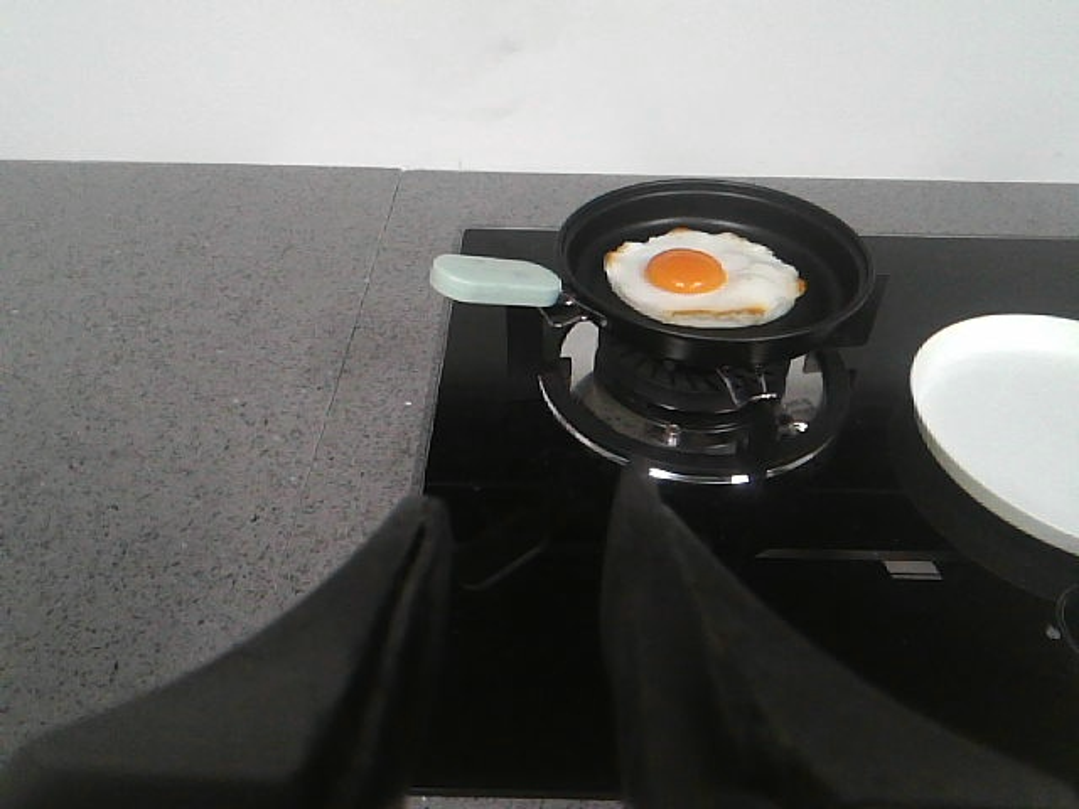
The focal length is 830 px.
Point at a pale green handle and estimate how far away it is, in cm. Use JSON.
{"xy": [469, 278], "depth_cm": 36.3}
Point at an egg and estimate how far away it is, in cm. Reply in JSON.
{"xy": [687, 277], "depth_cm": 43.5}
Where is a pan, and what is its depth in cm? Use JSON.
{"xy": [803, 235], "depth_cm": 46.8}
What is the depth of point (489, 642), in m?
0.356
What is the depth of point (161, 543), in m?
0.397
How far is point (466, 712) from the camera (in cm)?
33.3
